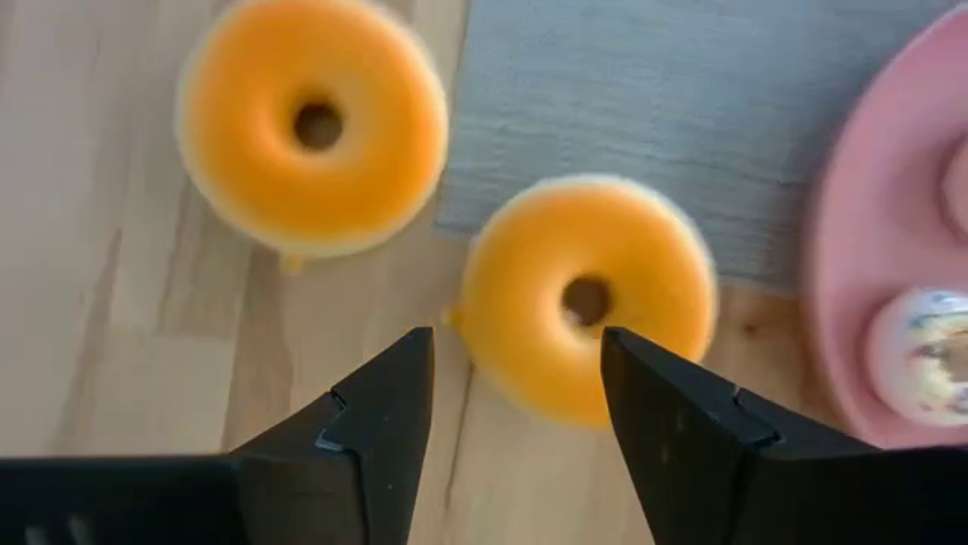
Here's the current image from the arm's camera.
end effector tip to the orange donut at pixel (294, 58) distance:
0.108 m
